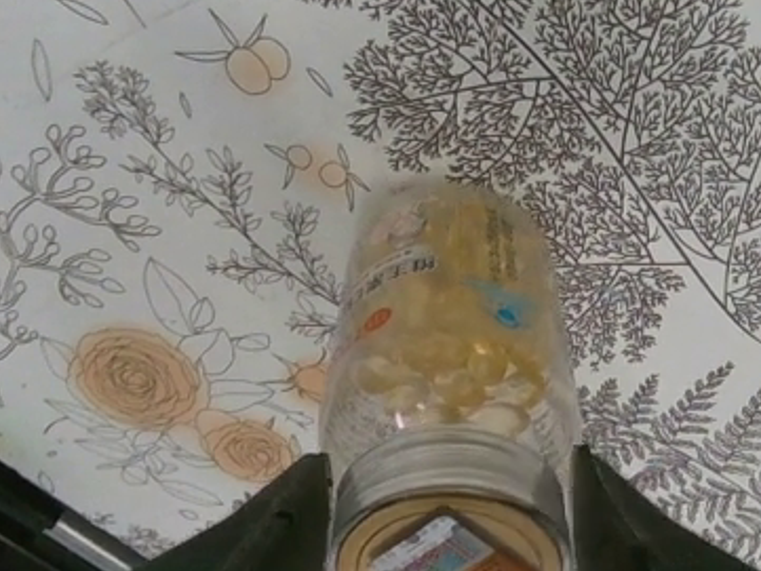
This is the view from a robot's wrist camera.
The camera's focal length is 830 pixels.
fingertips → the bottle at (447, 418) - 13 mm
